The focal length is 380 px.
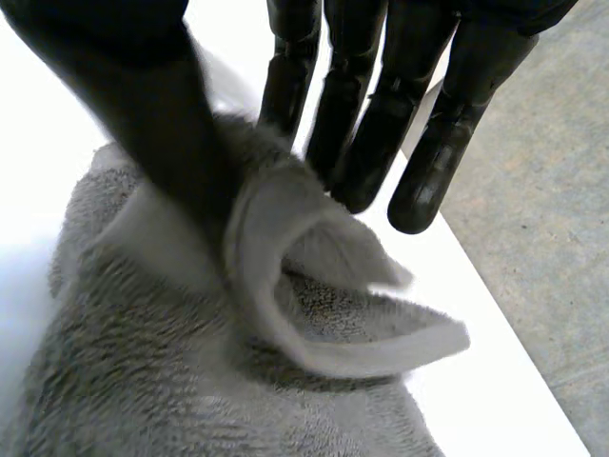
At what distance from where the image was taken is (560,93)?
1.997ft

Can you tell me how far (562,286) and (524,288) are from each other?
49 mm

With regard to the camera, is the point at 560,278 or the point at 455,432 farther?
the point at 560,278

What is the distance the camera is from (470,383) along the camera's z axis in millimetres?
342

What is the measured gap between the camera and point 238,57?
0.420 metres

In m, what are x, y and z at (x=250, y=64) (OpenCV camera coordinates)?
(-0.059, -0.188, 0.436)

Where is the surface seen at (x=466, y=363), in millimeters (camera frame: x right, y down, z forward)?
(161, 134, 363)

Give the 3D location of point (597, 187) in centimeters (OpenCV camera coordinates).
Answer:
(42.8, -5.5, 53.6)

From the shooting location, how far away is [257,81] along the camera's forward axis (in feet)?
1.365

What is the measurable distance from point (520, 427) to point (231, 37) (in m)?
0.514

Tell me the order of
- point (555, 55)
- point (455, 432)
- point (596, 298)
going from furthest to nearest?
1. point (555, 55)
2. point (596, 298)
3. point (455, 432)

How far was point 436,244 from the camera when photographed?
1.809ft

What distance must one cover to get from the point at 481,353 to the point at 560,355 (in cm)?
19.5

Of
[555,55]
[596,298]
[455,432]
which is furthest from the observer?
[555,55]

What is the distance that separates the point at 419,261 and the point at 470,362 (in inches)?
4.90

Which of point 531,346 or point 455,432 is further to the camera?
point 531,346

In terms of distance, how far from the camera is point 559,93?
2.001 ft

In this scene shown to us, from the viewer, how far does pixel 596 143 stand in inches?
21.76

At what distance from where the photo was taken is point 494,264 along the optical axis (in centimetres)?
60.8

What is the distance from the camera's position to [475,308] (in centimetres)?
49.1

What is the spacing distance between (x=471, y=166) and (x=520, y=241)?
6.64 inches

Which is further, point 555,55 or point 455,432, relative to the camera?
point 555,55

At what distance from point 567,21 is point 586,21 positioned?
29mm
